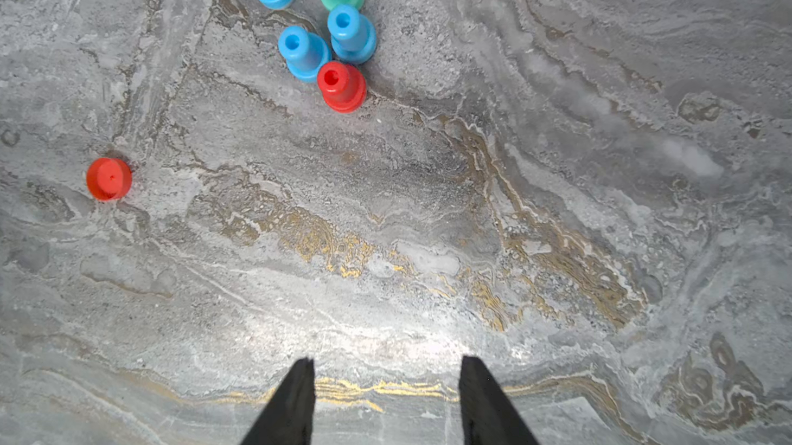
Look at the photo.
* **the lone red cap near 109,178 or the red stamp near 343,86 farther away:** The lone red cap
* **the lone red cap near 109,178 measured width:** 3.1 centimeters
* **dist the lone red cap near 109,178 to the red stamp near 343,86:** 17.4 centimeters
